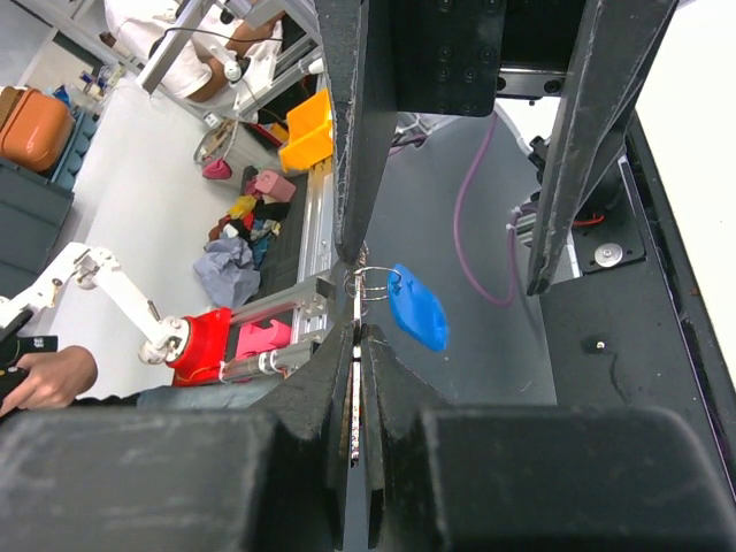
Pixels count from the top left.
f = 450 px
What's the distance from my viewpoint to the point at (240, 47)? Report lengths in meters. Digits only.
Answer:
1.283
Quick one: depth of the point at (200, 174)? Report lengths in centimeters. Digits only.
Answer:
269.4
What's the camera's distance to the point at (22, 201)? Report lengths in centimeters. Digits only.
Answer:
180.3
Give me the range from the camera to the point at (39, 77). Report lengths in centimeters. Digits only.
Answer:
239.8
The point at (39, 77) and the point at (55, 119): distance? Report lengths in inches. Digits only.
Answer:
25.5
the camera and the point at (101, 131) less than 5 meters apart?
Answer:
yes
